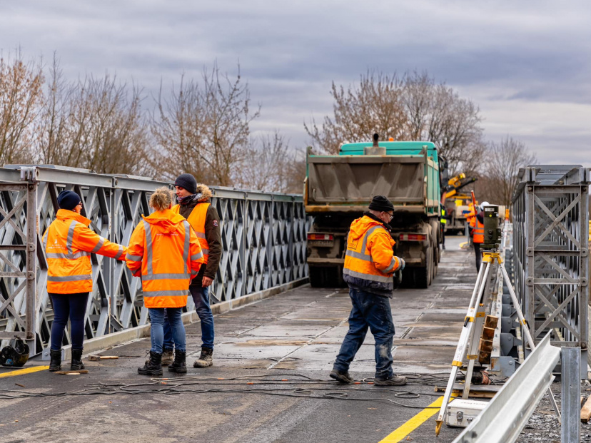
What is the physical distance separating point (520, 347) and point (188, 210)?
13.6 feet

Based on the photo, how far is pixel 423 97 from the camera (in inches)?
2459

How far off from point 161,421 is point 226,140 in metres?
25.0

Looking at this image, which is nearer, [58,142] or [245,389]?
[245,389]

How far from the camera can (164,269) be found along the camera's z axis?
26.6ft

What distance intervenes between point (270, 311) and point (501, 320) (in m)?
5.39

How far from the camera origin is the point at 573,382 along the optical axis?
531 cm

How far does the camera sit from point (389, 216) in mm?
7765

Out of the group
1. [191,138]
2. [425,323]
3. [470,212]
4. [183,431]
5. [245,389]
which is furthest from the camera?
[191,138]

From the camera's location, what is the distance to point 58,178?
29.6ft

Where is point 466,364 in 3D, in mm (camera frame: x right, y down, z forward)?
(1766, 1482, 8320)

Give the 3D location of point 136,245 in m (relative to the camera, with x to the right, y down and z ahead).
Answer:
(-1.60, 0.25, 8.16)

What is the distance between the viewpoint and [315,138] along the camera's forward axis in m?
46.2

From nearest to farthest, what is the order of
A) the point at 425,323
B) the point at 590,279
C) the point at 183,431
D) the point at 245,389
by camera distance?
the point at 183,431, the point at 245,389, the point at 425,323, the point at 590,279

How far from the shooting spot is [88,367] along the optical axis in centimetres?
877

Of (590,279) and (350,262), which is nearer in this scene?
(350,262)

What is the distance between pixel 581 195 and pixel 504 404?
191 inches

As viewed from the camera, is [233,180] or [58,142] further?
[233,180]

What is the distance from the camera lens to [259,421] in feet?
20.8

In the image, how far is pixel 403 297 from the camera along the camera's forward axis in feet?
54.8

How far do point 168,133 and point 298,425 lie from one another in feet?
86.9

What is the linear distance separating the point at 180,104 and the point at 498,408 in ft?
96.8

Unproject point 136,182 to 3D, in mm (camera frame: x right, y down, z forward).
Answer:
(-2159, -534, 10990)
